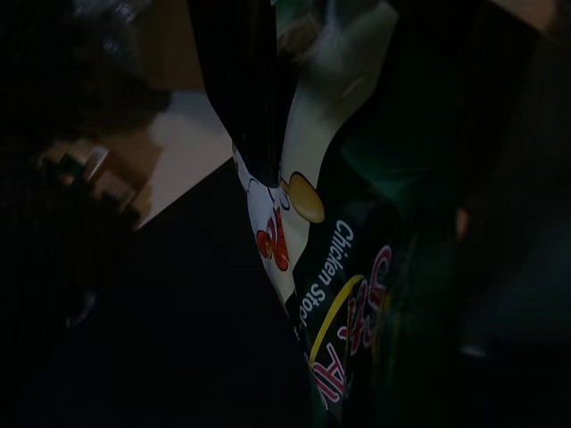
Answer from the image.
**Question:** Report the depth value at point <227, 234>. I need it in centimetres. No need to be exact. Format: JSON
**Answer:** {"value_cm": 10}

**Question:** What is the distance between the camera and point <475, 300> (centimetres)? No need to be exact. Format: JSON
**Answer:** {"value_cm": 9}

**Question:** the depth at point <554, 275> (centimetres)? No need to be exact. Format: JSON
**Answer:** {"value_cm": 9}

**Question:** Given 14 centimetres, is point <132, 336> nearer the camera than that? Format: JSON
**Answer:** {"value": true}

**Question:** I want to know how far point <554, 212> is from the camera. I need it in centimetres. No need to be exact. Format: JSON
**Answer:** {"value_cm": 10}

